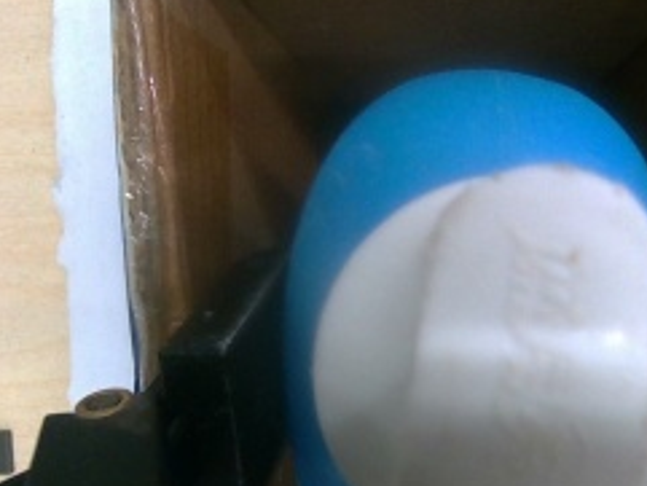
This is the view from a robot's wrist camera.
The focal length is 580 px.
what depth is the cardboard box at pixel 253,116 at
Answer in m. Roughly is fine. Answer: Approx. 0.12 m.
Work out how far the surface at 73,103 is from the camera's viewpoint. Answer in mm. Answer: Approx. 273 mm.
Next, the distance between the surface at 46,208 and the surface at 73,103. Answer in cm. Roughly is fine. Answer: Approx. 5 cm.
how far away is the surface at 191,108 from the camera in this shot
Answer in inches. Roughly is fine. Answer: Approx. 4 in.
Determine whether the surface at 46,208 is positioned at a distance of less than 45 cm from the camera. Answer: Yes.
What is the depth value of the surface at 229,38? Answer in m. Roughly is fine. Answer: Approx. 0.11 m.
